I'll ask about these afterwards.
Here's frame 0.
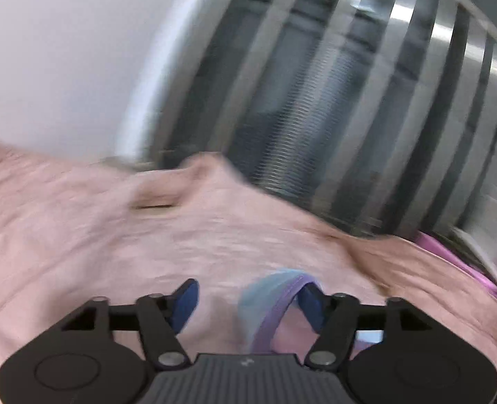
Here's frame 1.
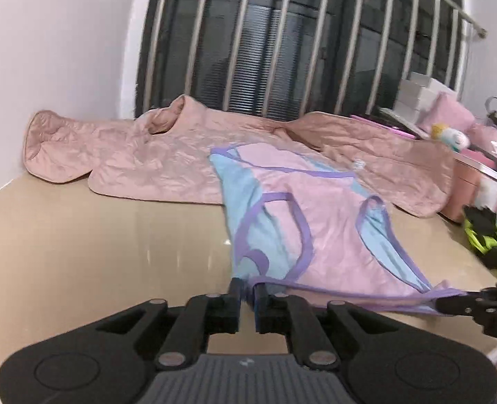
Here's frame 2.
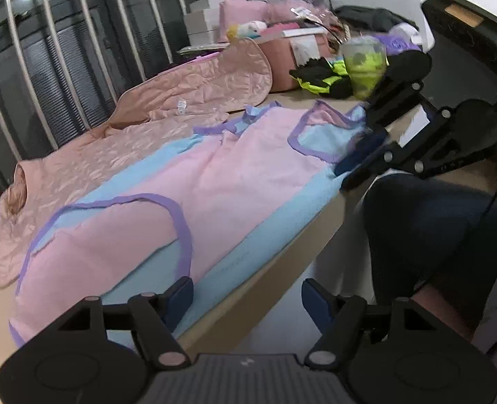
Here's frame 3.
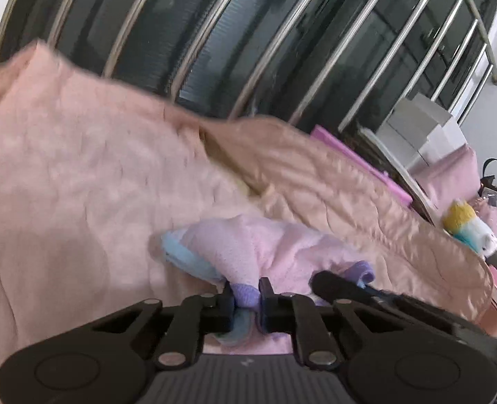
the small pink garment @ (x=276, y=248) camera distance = 17.7 centimetres
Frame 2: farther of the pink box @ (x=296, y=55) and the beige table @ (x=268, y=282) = the pink box
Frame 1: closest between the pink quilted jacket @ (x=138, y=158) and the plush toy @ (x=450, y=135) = the pink quilted jacket
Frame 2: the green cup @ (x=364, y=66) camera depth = 37.5 centimetres
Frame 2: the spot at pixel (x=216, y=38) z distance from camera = 78.5 centimetres
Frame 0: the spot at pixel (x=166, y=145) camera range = 63.5 centimetres
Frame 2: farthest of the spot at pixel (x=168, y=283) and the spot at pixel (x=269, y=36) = the spot at pixel (x=269, y=36)
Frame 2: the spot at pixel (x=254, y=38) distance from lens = 54.7 centimetres
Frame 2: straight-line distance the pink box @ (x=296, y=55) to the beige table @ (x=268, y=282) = 54.5 centimetres
